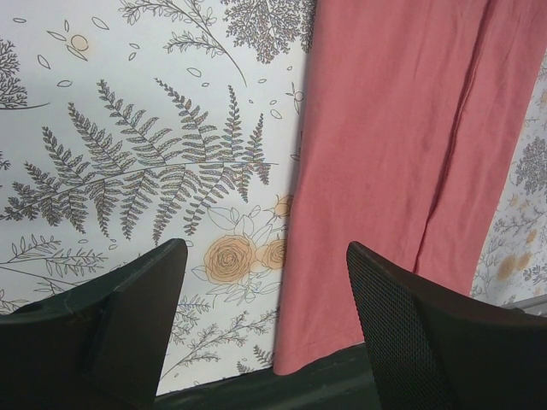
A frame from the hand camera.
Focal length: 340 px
[INFO] the pink cloth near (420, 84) lateral displacement relative to the gripper: 4.9 in to the right
[INFO] the pink cloth distance to camera: 10.6 in
